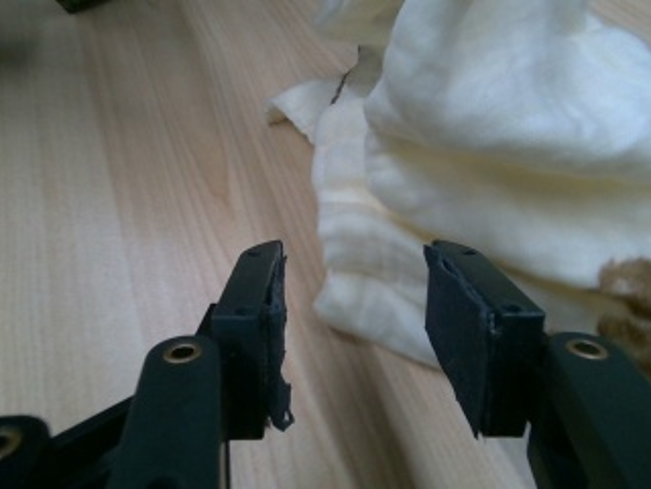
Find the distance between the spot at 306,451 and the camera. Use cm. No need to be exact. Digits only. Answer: 11
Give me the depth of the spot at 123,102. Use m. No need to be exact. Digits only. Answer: 0.19
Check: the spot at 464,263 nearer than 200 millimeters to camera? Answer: yes
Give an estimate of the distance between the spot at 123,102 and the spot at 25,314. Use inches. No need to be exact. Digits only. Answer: 4
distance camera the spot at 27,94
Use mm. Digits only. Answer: 205
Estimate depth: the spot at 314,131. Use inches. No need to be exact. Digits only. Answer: 6
